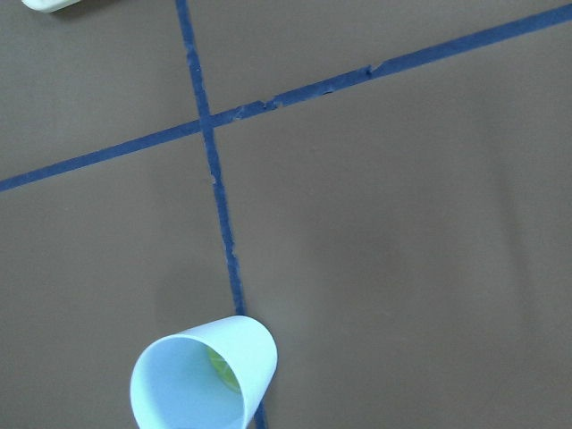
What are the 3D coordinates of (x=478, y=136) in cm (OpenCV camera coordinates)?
(12.2, -4.9, 26.3)

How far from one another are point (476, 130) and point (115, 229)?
287 mm

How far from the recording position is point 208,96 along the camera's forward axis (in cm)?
32.0

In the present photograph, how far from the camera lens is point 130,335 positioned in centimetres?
34.8

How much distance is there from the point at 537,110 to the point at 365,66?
11.1 centimetres

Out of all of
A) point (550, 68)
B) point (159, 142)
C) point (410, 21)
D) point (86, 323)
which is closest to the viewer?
point (550, 68)

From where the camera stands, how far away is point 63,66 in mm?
362

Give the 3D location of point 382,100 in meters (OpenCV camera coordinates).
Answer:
(0.065, -0.076, 0.280)

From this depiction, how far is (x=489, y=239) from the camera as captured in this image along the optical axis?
0.862 ft

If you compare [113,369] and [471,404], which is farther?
[113,369]

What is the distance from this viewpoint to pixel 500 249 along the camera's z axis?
26.1 cm

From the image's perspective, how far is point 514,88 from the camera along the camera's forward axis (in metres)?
0.256

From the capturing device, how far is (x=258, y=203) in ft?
1.017

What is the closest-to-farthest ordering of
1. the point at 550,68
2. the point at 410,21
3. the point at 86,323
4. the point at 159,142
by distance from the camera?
the point at 550,68 < the point at 410,21 < the point at 159,142 < the point at 86,323

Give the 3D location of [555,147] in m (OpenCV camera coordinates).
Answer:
(0.163, -0.040, 0.250)

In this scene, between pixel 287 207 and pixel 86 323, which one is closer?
pixel 287 207

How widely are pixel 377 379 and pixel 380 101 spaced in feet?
0.627

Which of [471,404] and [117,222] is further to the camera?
[117,222]

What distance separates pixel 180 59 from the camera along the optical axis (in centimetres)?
32.7

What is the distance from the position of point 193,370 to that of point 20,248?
0.216 meters

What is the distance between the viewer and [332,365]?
296mm

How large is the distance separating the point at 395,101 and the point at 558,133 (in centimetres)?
9.9

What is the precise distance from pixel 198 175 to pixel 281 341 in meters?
0.142
